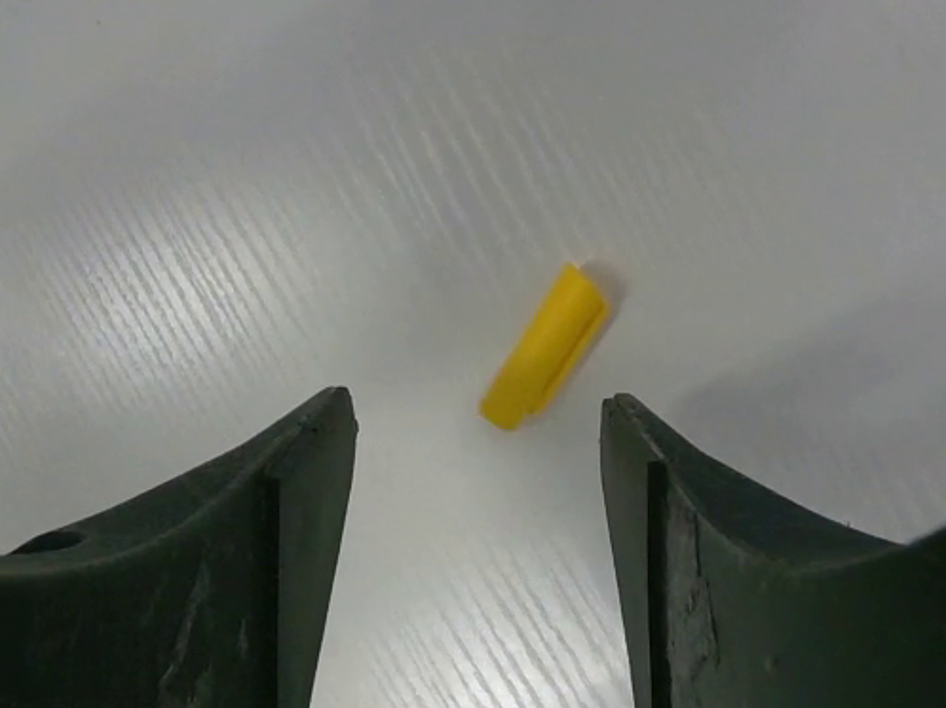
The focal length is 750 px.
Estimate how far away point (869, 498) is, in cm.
17.3
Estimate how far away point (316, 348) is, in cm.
19.3
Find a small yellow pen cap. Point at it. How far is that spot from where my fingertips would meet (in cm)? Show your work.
Where the fingertips would meet: at (490, 401), depth ≈ 14.9 cm
Small yellow pen cap: at (544, 346), depth ≈ 17.6 cm
Forward = object depth − fingertip depth = 17.6 − 14.9 = 2.7 cm
Right of the fingertips ≈ 1.2 cm
Down from the fingertips ≈ -1.0 cm
Distance = √(forward² + right² + down²) = √(2.7² + 1.2² + (-1.0)²) = 3.1 cm
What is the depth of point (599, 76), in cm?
17.6
